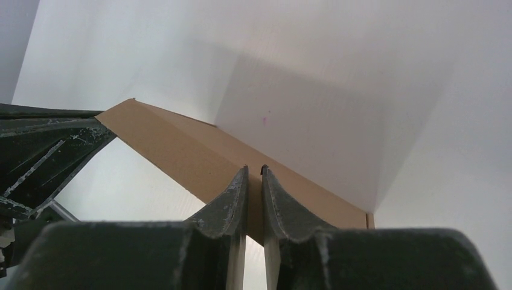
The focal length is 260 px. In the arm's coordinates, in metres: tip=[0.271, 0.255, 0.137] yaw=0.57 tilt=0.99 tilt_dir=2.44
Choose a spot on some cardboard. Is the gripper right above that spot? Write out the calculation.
Cardboard: at (200, 155)
Going straight down, the gripper lands at: (309, 165)
Offset right in the picture: about -0.040 m
Offset up in the picture: about 0.011 m
Picture right, in the arm's axes = (cos(yaw), sin(yaw)) = (cos(0.57), sin(0.57)) = (0.842, 0.540)
Picture up, in the arm's axes = (-sin(yaw), cos(yaw)) = (-0.540, 0.842)
Move = offset right * picture right + offset up * picture up = -0.040 * (0.842, 0.540) + 0.011 * (-0.540, 0.842) = (-0.040, -0.012) m
Goal = tip + move = (0.271, 0.255) + (-0.040, -0.012) = (0.231, 0.243) m
Length of the move = sqrt((-0.040)^2 + (-0.012)^2) = 0.042 m
Lined up (within 0.02 m)? 0.042 >= 0.02, so no
